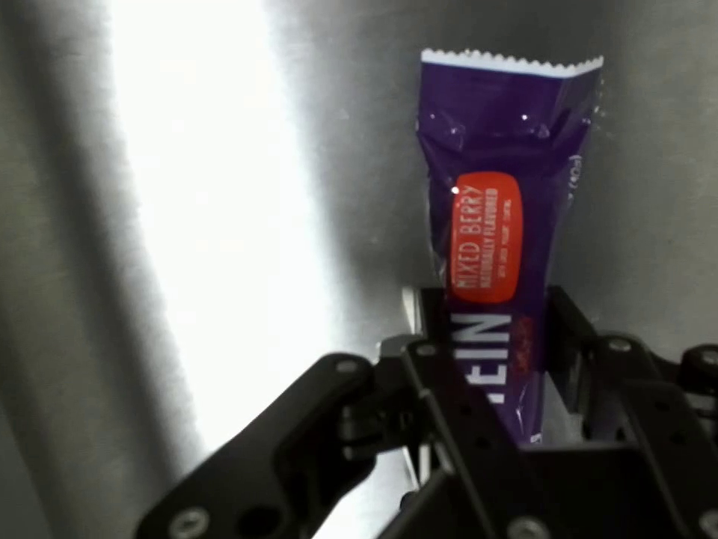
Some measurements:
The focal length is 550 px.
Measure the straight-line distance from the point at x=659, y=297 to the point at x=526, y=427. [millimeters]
61 mm

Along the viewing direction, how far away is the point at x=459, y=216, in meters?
0.142 m

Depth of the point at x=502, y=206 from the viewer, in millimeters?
140 mm

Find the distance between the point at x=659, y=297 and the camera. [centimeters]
17.1 cm

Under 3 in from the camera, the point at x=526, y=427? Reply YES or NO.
NO

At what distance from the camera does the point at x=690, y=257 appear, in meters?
0.168 m

